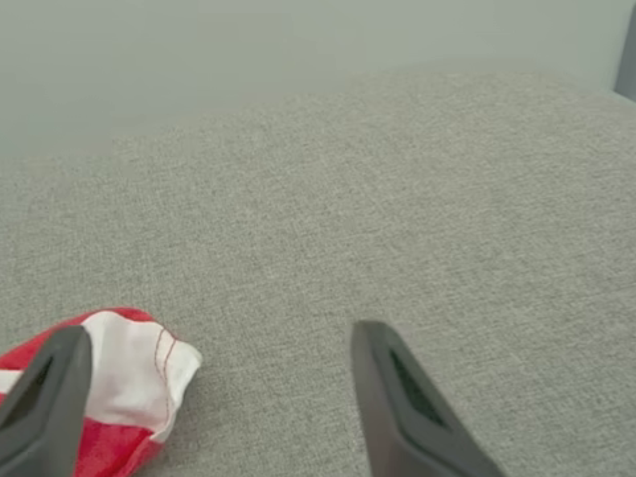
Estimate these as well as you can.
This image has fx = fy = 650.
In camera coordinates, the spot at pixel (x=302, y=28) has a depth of 0.765 metres.
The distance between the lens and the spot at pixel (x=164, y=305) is 0.256 metres.
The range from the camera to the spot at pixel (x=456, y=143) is 0.360 metres.
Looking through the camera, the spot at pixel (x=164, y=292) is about 0.263 metres away.
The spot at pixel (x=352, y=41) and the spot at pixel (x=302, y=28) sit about 0.065 metres from each other.
